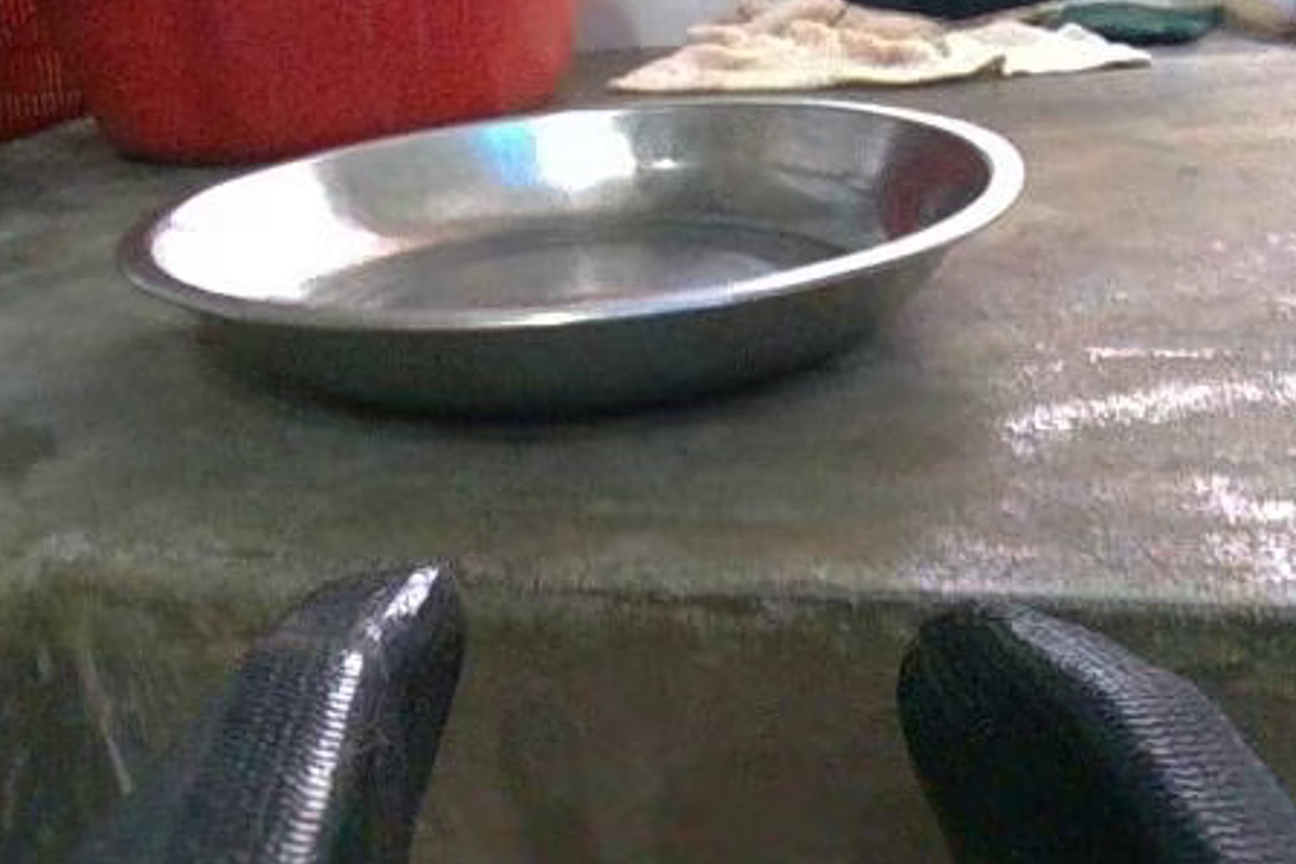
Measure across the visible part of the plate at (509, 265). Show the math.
Real size: about 14.1 cm
Opposite edges: (164, 298), (992, 221)
Apparent size = sqrt((992 - 164)^2 + (298 - 221)^2) = 832 px
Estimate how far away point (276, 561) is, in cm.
18.1
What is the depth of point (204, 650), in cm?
18.5
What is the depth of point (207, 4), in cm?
42.9
